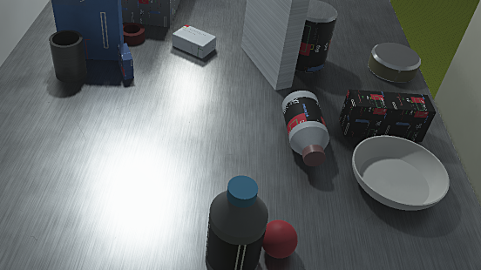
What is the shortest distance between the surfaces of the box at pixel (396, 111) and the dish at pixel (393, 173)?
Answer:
roughly 2 centimetres
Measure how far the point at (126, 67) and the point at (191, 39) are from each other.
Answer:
roughly 14 centimetres
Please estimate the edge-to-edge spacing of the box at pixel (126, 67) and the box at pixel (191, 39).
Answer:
roughly 9 centimetres
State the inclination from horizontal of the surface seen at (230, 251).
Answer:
roughly 90 degrees
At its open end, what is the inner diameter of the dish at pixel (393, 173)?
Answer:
roughly 12 centimetres
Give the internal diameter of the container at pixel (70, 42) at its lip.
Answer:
roughly 4 centimetres
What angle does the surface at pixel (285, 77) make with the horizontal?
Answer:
roughly 90 degrees
